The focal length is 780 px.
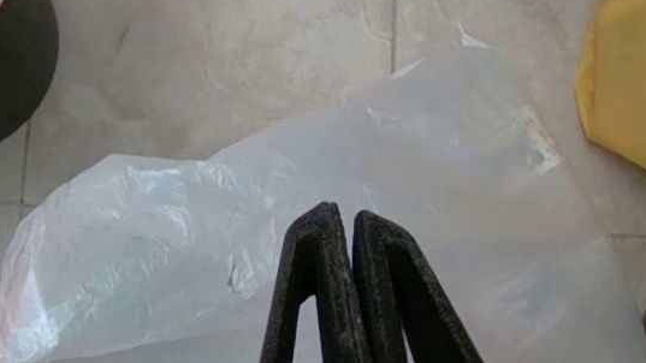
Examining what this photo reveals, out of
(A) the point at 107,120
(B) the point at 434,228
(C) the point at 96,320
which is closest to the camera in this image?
(C) the point at 96,320

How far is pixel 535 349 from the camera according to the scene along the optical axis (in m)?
0.59

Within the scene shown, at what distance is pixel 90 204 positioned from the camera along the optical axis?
0.41m

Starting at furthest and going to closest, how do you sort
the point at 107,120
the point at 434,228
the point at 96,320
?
1. the point at 107,120
2. the point at 434,228
3. the point at 96,320

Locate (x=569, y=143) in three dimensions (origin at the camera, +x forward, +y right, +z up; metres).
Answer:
(0.682, 0.211, 0.031)

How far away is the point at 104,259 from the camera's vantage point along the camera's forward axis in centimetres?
38.8

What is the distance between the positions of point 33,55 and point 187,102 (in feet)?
0.42

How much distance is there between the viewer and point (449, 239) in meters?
0.56

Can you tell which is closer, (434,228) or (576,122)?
(434,228)

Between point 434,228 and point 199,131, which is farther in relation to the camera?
point 199,131

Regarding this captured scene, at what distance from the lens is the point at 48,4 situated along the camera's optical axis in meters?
0.63

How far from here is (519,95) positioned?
2.064ft

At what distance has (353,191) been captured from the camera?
18.46 inches

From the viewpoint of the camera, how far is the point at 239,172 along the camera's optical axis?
43.2cm

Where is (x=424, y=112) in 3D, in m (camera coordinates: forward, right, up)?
(0.608, 0.076, 0.052)

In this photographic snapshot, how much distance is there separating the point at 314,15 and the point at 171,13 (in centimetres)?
12.2

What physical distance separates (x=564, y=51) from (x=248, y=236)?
1.305 feet

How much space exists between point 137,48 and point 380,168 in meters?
0.27

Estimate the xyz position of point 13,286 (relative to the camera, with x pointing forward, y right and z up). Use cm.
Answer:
(37.4, -15.5, -5.2)

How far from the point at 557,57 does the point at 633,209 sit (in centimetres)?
14.9

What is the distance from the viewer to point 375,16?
0.69 meters

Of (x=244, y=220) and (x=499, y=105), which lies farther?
(x=499, y=105)

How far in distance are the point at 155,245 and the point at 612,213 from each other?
0.44 meters
